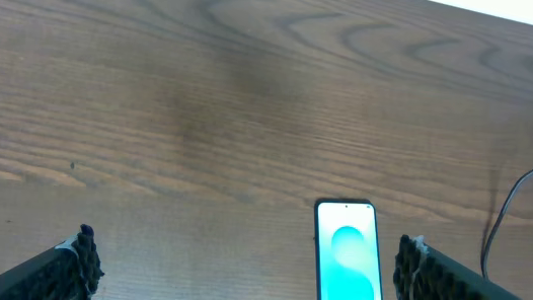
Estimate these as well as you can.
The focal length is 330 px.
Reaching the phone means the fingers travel one hundred ten millimetres to the right, two hundred twenty-one millimetres down and one hundred ninety-nine millimetres forward.
